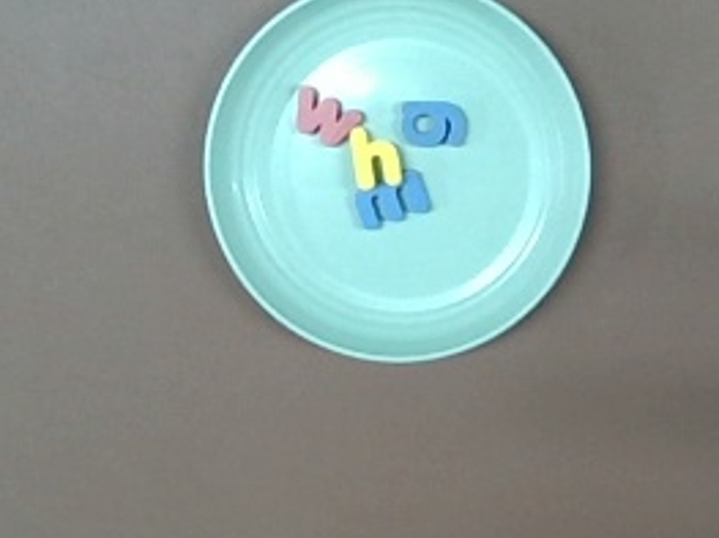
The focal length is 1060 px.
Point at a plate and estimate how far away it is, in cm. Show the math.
Location: (400, 146)
Opposite edges: (206, 169), (589, 169)
Size in pixels = 589 - 206 = 383 px
Actual size ≈ 19.8 cm
Depth = focal length · actual size / size in pixels = 1060 · 19.8 / 383 = 54.8 cm
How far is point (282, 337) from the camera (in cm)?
59.1
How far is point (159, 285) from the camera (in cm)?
58.4
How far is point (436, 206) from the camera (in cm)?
57.0
